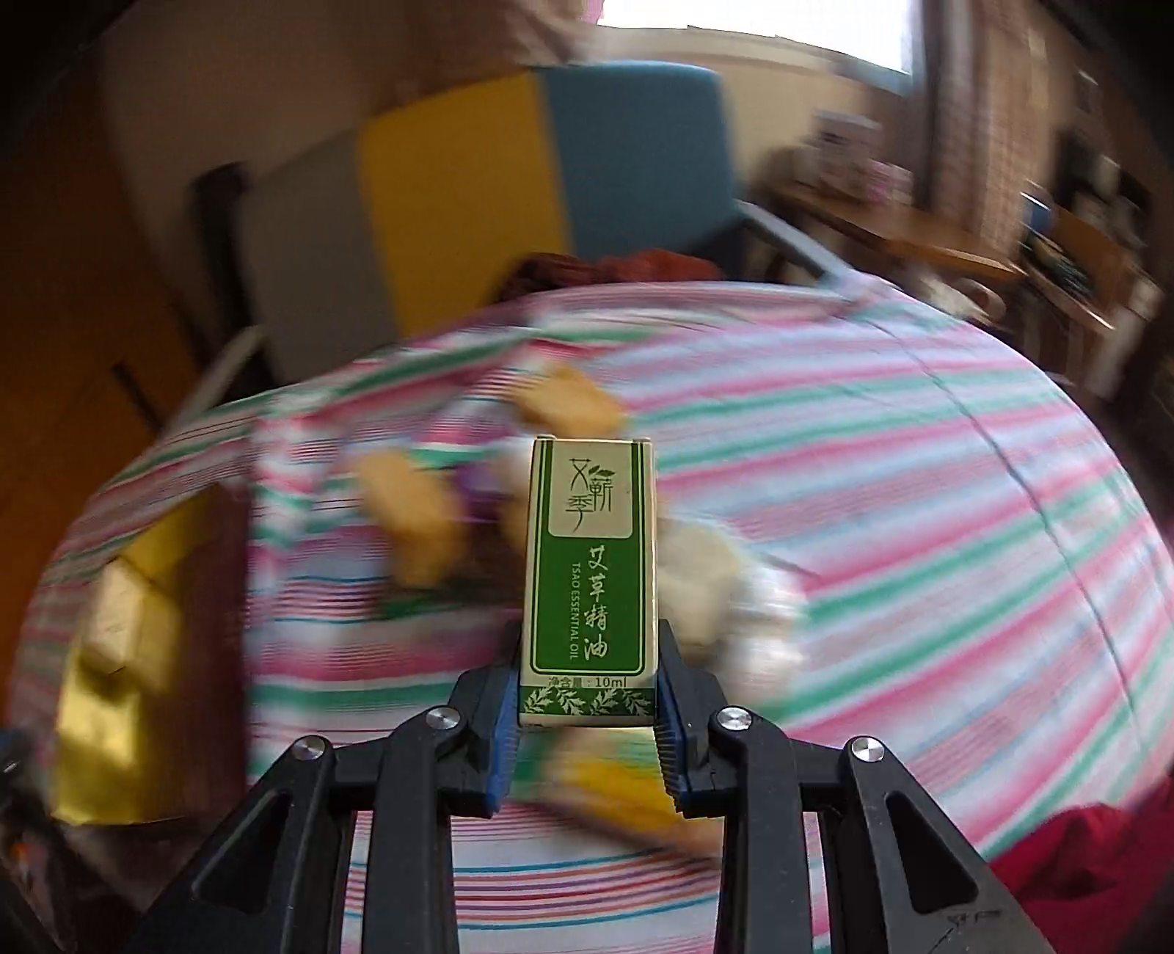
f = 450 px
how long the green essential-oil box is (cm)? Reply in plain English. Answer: The estimated length of the green essential-oil box is 7.0 centimeters.
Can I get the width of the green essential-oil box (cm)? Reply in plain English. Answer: The real-world width of the green essential-oil box is close to 3.0 centimeters.
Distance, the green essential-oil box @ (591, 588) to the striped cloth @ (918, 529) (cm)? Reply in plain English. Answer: The striped cloth lies at a distance from the green essential-oil box of about 26.7 centimeters.
